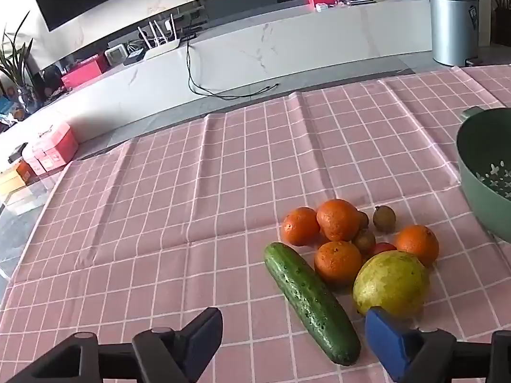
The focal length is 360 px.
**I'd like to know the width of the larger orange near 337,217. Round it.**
About 4 centimetres.

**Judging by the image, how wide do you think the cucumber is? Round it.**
About 4 centimetres.

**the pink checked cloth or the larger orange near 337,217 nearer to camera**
The larger orange.

